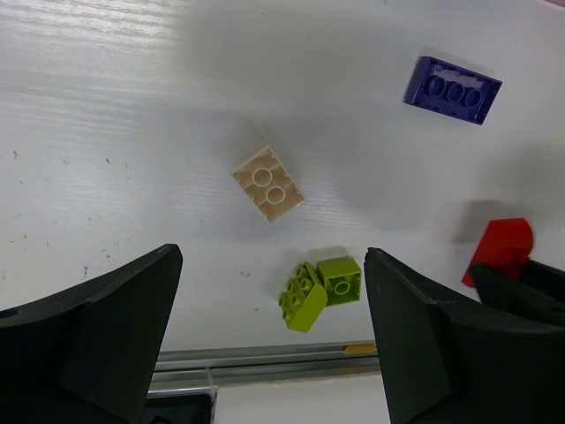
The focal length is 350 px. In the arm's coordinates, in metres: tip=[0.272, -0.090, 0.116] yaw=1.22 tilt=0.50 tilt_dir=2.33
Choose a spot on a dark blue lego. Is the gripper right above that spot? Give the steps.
Dark blue lego: pixel (442, 87)
Spot straight below the gripper: (242, 186)
Offset right in the picture ≈ 0.141 m
Offset up in the picture ≈ 0.058 m
Picture right, in the arm's axes = (cos(yaw), sin(yaw)) = (cos(1.22), sin(1.22)) = (0.344, 0.939)
Picture up, in the arm's axes = (-sin(yaw), cos(yaw)) = (-0.939, 0.344)
Move = offset right · picture right + offset up · picture up = 0.141 · (0.344, 0.939) + 0.058 · (-0.939, 0.344) = (-0.006, 0.152) m
Target = tip + move = (0.272, -0.090) + (-0.006, 0.152) = (0.266, 0.062) m
Distance to move = √((-0.006)² + 0.152²) = 0.152 m
Lined up (within 0.02 m)? 0.152 ≥ 0.02, so no
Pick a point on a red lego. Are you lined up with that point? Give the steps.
Red lego: pixel (505, 247)
Spot straight below the gripper: (242, 186)
Offset right in the picture ≈ 0.196 m
Offset up in the picture ≈ -0.055 m
Picture right, in the arm's axes = (cos(yaw), sin(yaw)) = (cos(1.22), sin(1.22)) = (0.344, 0.939)
Picture up, in the arm's axes = (-sin(yaw), cos(yaw)) = (-0.939, 0.344)
Move = offset right · picture right + offset up · picture up = 0.196 · (0.344, 0.939) + (-0.055) · (-0.939, 0.344) = (0.119, 0.165) m
Target = tip + move = (0.272, -0.090) + (0.119, 0.165) = (0.391, 0.075) m
Distance to move = √(0.119² + 0.165²) = 0.203 m
Lined up (within 0.02 m)? 0.203 ≥ 0.02, so no
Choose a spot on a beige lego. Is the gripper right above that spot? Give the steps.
Beige lego: pixel (263, 177)
Spot straight below the gripper: (242, 186)
Offset right in the picture ≈ 0.014 m
Offset up in the picture ≈ 0.005 m
Picture right, in the arm's axes = (cos(yaw), sin(yaw)) = (cos(1.22), sin(1.22)) = (0.344, 0.939)
Picture up, in the arm's axes = (-sin(yaw), cos(yaw)) = (-0.939, 0.344)
Move = offset right · picture right + offset up · picture up = 0.014 · (0.344, 0.939) + 0.005 · (-0.939, 0.344) = (0.000, 0.015) m
Target = tip + move = (0.272, -0.090) + (0.000, 0.015) = (0.272, -0.075) m
Distance to move = √(0.000² + 0.015²) = 0.015 m
Lined up (within 0.02 m)? 0.015 < 0.02, so yes
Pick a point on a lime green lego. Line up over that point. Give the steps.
Lime green lego: pixel (303, 302)
Spot straight below the gripper: (242, 186)
Offset right in the picture ≈ 0.043 m
Offset up in the picture ≈ -0.096 m
Picture right, in the arm's axes = (cos(yaw), sin(yaw)) = (cos(1.22), sin(1.22)) = (0.344, 0.939)
Picture up, in the arm's axes = (-sin(yaw), cos(yaw)) = (-0.939, 0.344)
Move = offset right · picture right + offset up · picture up = 0.043 · (0.344, 0.939) + (-0.096) · (-0.939, 0.344) = (0.105, 0.007) m
Target = tip + move = (0.272, -0.090) + (0.105, 0.007) = (0.377, -0.083) m
Distance to move = √(0.105² + 0.007²) = 0.105 m
Already lined up (within 0.02 m)? 0.105 ≥ 0.02, so no
